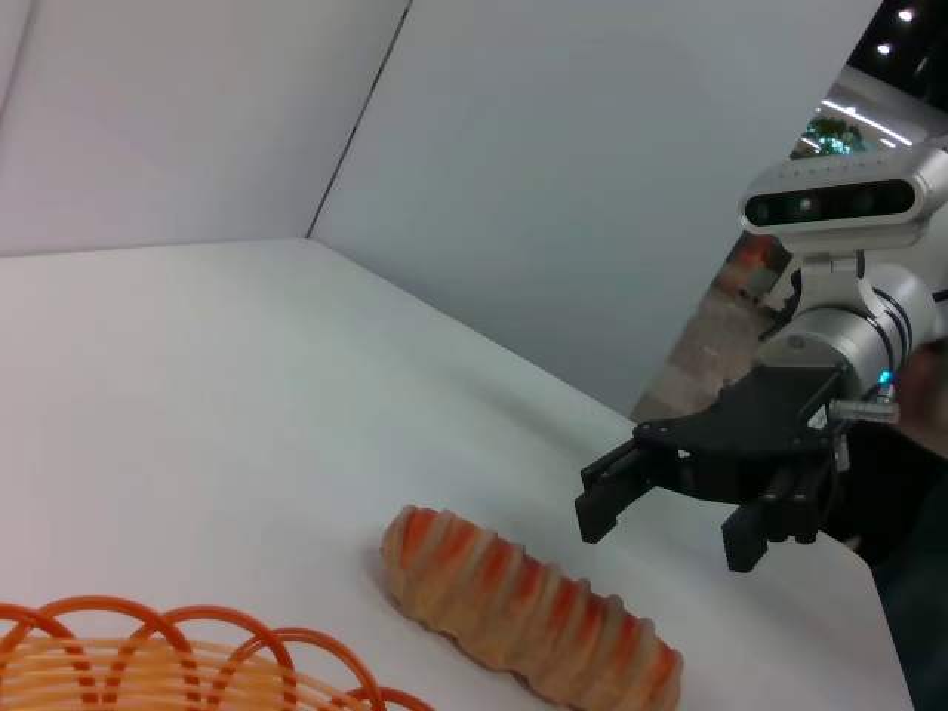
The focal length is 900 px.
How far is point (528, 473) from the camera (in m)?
0.570
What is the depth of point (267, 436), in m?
0.460
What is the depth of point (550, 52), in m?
0.766
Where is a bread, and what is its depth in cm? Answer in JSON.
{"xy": [532, 608], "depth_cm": 35.8}
